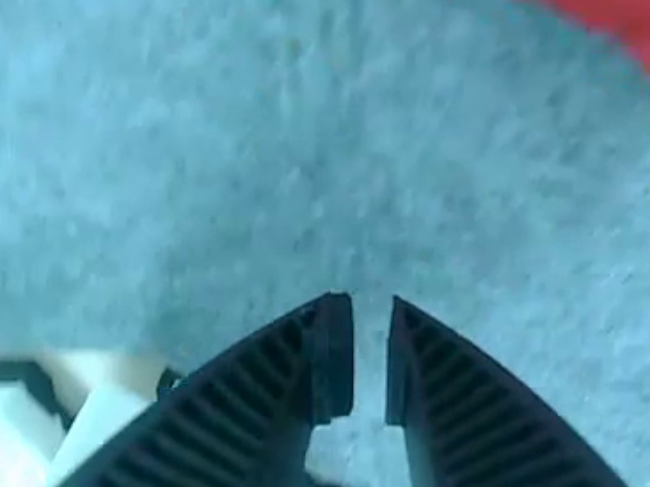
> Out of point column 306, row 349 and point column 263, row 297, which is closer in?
point column 306, row 349
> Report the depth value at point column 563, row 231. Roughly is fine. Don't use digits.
twenty-two centimetres
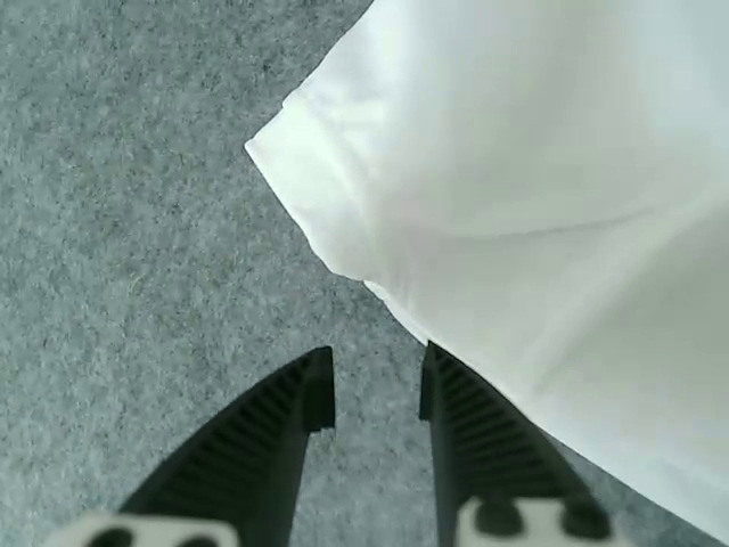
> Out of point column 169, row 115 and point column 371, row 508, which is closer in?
point column 371, row 508
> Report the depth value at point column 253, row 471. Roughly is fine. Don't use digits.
nine centimetres
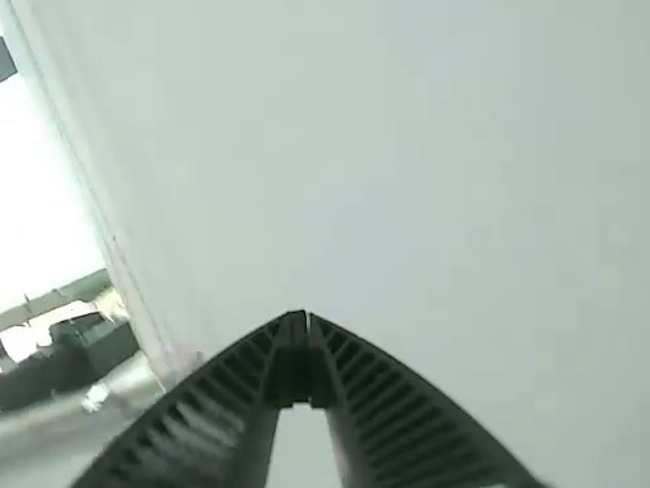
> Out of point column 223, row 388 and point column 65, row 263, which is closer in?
point column 223, row 388
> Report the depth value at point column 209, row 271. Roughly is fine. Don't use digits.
fifty-nine centimetres
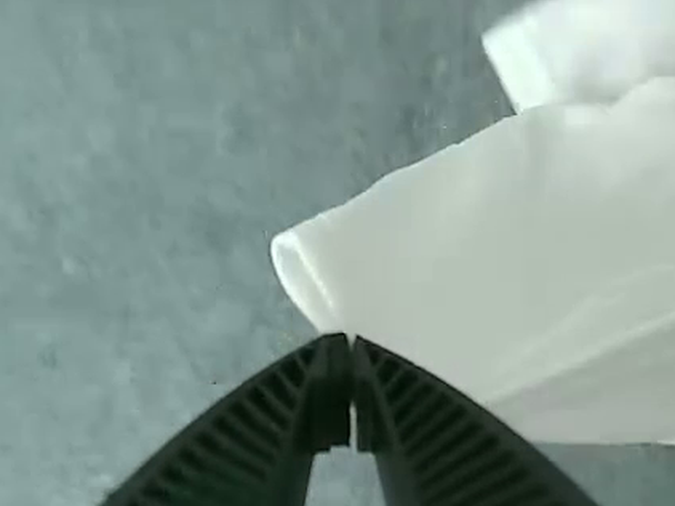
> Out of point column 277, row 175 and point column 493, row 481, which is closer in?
point column 493, row 481
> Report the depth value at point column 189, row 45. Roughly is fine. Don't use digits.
thirty-two centimetres
